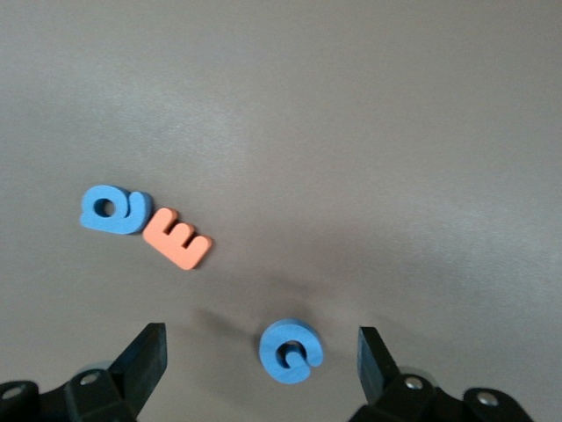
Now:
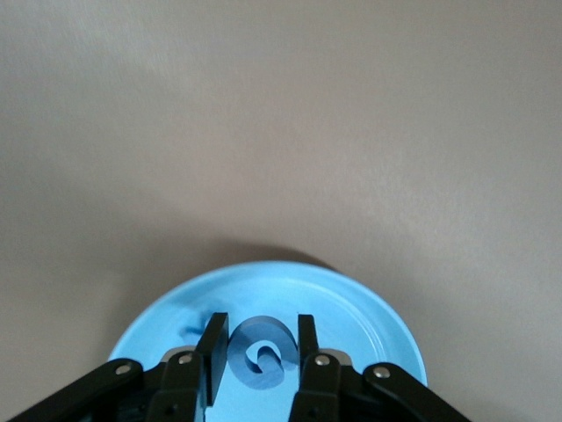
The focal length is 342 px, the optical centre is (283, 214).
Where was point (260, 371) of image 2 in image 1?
moved
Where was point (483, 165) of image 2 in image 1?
out of view
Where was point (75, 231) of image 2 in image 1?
out of view
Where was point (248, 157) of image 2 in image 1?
out of view
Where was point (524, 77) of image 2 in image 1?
out of view
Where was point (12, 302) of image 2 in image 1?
out of view
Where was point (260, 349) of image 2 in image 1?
moved
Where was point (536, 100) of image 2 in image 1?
out of view
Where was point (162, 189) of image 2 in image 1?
out of view
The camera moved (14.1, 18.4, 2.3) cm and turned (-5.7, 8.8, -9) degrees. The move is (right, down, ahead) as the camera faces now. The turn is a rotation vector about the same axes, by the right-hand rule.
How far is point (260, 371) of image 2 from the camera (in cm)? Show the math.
Same point in image 1: it moved, so can't triangulate
Estimated depth ≈ 15.3 cm
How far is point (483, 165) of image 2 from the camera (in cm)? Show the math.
Same point in image 1: out of view, so can't triangulate
Estimated depth ≈ 21.7 cm
